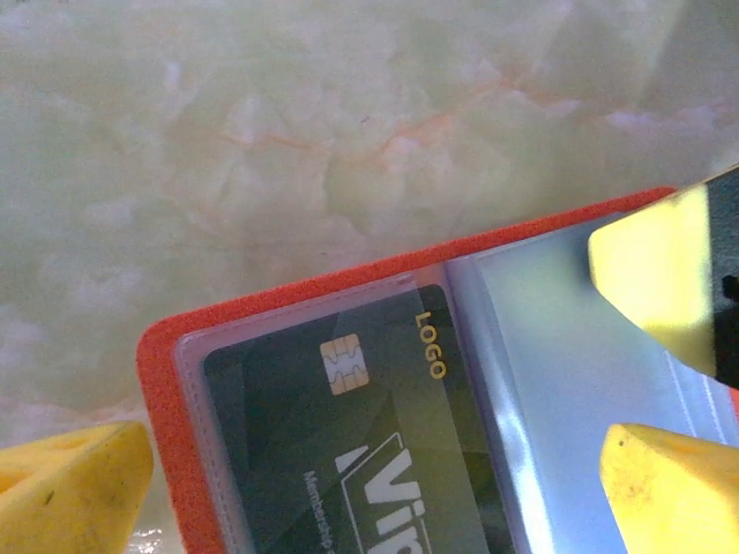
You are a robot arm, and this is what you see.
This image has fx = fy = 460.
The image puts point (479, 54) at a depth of 12.2 cm.
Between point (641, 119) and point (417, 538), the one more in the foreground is point (417, 538).
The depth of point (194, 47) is 11.0 cm.
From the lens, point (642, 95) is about 13.0 cm away.
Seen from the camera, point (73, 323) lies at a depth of 10.5 cm.
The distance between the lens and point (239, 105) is 11.2 cm.
